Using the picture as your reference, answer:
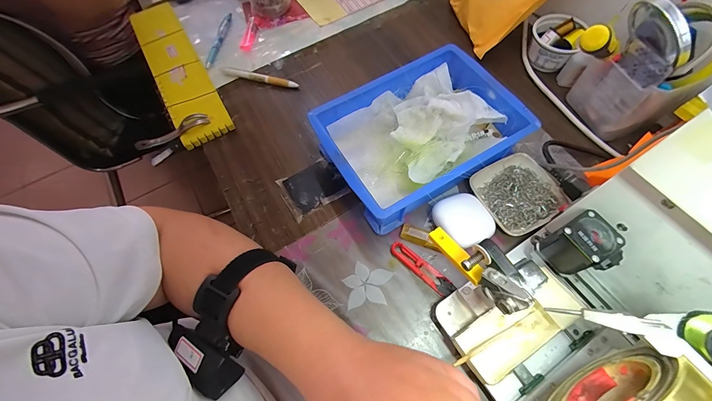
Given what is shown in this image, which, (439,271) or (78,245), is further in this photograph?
(439,271)

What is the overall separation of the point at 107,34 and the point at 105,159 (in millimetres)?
321

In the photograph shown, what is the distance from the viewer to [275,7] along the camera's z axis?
58.5 centimetres

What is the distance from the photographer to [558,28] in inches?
19.33

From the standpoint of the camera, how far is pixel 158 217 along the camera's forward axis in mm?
292

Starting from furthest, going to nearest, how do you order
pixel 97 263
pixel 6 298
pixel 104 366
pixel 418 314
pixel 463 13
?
1. pixel 463 13
2. pixel 418 314
3. pixel 97 263
4. pixel 104 366
5. pixel 6 298

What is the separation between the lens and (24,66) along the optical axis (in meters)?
0.654

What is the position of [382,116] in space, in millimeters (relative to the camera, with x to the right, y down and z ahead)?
(37, -120, 453)

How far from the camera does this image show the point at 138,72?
0.714 meters

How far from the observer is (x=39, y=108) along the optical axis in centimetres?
65.8

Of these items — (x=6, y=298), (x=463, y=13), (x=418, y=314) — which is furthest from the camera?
(x=463, y=13)

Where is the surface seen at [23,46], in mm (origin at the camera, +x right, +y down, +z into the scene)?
(-678, -314, 643)

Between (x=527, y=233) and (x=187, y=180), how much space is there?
99.1 cm

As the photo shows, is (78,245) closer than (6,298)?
No

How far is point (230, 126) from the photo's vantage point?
495 mm

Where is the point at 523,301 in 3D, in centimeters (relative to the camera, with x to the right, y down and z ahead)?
(12.3, 7.4, 23.2)

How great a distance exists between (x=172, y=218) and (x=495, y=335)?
0.343 m

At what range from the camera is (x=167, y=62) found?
60.7 cm

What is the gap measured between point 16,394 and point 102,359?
1.74 inches

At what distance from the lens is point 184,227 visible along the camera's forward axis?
29.2 centimetres

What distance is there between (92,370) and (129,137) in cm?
82.8

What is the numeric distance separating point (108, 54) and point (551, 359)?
1.002 metres

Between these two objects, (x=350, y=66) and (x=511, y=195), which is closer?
(x=511, y=195)
